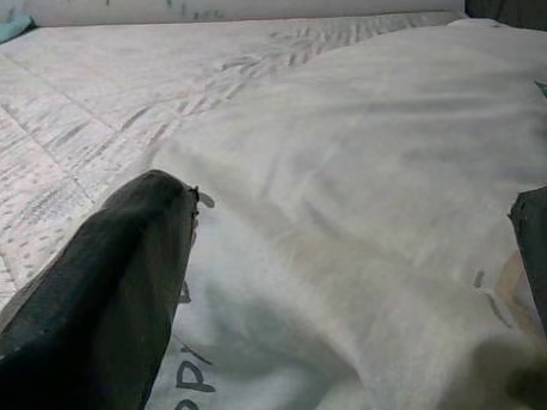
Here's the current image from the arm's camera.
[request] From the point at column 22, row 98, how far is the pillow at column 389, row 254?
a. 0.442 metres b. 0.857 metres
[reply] b.
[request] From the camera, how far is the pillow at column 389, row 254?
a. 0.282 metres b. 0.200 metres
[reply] b.
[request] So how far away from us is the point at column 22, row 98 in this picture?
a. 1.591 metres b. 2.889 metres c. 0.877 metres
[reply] c.
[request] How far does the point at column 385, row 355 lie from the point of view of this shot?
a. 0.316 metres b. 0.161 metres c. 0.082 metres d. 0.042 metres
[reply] b.
